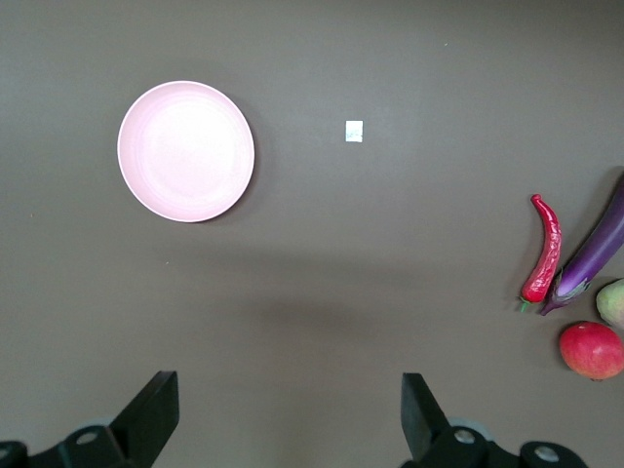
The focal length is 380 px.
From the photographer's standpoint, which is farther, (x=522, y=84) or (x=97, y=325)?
(x=97, y=325)

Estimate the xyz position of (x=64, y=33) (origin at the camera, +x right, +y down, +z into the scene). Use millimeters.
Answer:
(-365, -298, 546)

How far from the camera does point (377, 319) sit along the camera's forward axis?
1.942 feet

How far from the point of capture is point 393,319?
59.1 centimetres

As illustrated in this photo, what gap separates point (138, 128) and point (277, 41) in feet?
0.78

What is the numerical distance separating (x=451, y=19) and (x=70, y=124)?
1.896 ft

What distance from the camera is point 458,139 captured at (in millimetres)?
549

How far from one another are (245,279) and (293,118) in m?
0.26

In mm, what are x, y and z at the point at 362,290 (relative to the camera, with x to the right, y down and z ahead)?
(73, 80, 586)

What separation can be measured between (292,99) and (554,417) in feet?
2.13

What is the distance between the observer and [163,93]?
21.21 inches

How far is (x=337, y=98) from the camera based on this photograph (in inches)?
21.51

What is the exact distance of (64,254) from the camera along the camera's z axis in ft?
1.95

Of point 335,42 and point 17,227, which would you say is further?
point 17,227

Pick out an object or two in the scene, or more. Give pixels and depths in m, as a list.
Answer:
- small pale tag (355,131): 0.552 m
- chili (544,253): 0.551 m
- pink plate (185,152): 0.561 m

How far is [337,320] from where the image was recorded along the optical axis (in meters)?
0.59

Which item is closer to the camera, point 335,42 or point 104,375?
point 335,42

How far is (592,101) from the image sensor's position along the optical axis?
0.53 meters
